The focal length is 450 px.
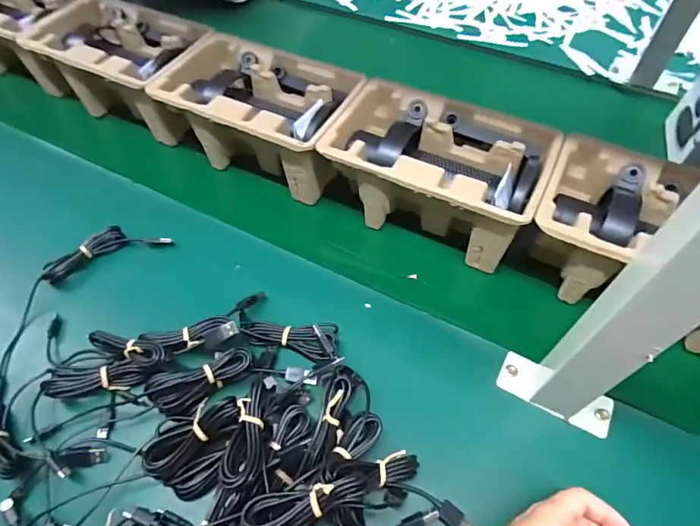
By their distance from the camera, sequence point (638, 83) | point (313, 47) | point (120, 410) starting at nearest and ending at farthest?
point (120, 410)
point (638, 83)
point (313, 47)

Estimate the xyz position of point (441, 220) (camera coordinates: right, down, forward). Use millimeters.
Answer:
(105, -48, 513)

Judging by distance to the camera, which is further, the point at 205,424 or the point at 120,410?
the point at 120,410

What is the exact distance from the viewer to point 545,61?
731mm

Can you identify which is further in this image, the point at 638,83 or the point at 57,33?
the point at 638,83

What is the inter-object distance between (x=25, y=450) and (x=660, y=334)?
19.82 inches

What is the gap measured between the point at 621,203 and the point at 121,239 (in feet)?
1.70

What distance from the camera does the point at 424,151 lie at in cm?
50.7

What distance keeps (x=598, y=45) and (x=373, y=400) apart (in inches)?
27.73

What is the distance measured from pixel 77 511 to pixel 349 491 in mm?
229

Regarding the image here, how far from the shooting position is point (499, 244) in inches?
18.17

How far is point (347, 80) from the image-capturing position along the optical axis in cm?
53.8

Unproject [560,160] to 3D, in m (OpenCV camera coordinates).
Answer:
(0.211, -0.103, 0.449)

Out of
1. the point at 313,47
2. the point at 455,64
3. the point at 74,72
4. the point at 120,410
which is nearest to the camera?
the point at 120,410

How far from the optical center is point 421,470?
1.381 feet

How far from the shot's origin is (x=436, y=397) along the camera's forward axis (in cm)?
45.1

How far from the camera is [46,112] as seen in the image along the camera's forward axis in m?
0.70

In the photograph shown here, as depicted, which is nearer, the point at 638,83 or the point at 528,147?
the point at 528,147

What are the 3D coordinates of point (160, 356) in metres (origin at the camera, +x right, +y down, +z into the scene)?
(-0.167, 0.082, 0.394)

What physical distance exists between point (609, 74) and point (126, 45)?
28.49 inches

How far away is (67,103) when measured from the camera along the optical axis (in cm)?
69.8

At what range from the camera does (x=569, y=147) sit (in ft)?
1.50

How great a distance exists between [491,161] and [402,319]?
0.20 metres
